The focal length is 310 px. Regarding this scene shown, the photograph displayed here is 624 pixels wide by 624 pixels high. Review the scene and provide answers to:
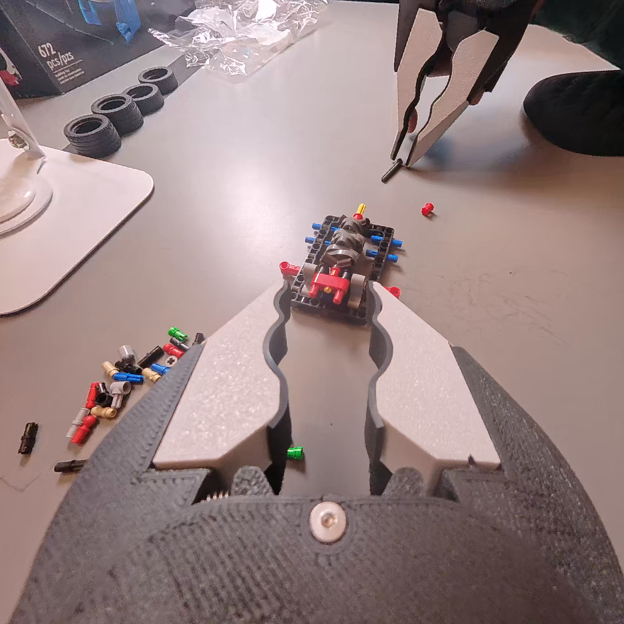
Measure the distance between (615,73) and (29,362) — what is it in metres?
0.584

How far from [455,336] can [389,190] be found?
14.9 centimetres

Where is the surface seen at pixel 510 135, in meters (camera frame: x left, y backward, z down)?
(-0.202, -0.297, -0.178)

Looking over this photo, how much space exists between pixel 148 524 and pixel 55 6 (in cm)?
56.1

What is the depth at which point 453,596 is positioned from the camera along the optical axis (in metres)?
0.041

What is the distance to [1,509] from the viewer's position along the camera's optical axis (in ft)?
0.542

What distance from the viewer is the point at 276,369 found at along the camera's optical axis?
0.285 ft

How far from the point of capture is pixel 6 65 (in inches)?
15.00

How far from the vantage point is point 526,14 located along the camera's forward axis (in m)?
0.204

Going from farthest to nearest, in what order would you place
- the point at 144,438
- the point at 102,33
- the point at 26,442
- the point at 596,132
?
the point at 102,33 > the point at 596,132 > the point at 26,442 > the point at 144,438

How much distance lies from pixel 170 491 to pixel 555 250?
277 millimetres

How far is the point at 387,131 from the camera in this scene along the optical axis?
0.317m

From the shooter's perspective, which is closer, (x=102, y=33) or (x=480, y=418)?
(x=480, y=418)

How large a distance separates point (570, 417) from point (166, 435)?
0.656ft

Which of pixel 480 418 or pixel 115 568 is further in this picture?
pixel 480 418

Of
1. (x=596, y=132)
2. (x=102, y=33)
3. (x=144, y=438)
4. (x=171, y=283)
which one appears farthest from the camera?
(x=102, y=33)

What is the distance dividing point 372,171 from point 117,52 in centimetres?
41.6

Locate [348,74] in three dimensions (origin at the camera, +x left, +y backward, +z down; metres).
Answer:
(-0.049, -0.388, -0.301)

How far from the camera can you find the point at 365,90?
36.5 cm

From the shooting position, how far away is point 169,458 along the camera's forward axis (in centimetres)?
6.5

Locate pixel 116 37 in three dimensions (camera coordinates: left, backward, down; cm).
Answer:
(25.6, -42.6, -36.5)

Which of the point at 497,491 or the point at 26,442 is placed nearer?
the point at 497,491

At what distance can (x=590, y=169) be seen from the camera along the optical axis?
262 millimetres
